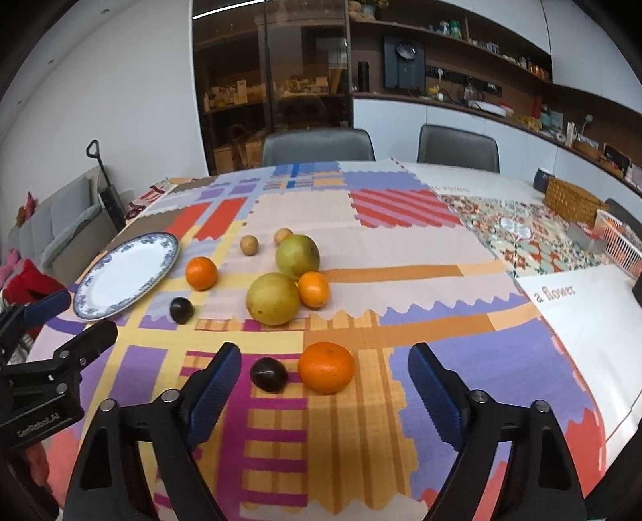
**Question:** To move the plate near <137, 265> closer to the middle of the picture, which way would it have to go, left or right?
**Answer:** right

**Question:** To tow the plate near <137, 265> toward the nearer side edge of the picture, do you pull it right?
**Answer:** no

